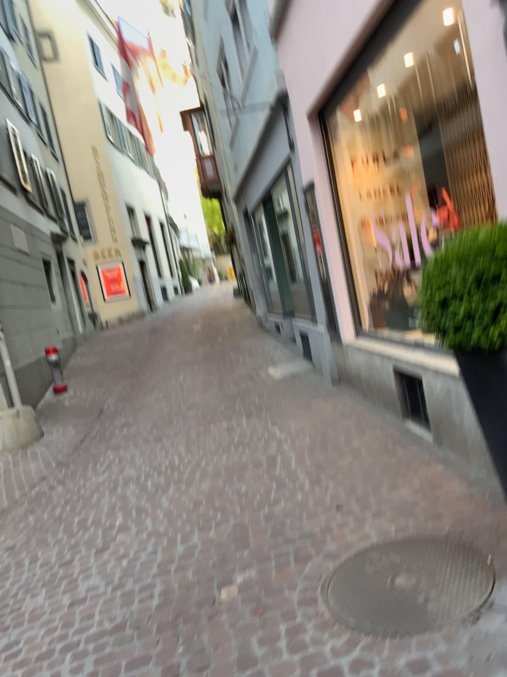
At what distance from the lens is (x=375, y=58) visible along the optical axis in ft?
12.7

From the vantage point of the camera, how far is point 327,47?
13.3ft

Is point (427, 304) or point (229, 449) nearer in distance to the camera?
point (427, 304)

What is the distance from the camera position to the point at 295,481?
12.1 feet

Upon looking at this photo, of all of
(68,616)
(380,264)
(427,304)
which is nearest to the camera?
(427,304)

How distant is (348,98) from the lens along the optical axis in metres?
4.53

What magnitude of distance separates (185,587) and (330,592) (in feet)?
2.50

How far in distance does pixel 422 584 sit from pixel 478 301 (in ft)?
4.11

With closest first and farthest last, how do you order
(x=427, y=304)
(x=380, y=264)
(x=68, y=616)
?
(x=427, y=304)
(x=68, y=616)
(x=380, y=264)

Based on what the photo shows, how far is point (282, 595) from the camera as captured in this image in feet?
8.11

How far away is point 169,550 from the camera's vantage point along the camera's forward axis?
322cm

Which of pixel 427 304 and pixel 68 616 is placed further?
pixel 68 616

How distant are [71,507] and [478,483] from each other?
10.1 feet

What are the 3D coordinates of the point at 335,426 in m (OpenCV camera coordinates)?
(0.68, 0.77, 4.60)

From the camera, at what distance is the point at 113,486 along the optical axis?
183 inches

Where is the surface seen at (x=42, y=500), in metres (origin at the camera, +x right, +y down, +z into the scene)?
(-1.83, 1.47, 4.92)

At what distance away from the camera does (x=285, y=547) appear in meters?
2.89

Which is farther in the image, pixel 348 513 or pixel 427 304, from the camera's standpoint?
pixel 348 513

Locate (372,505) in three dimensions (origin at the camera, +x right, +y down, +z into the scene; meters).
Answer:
(0.66, 0.95, 3.09)

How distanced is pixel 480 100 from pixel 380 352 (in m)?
2.43

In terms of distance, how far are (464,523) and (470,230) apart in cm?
151

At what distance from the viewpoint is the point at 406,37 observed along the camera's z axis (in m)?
3.42

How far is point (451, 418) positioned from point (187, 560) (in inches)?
66.5
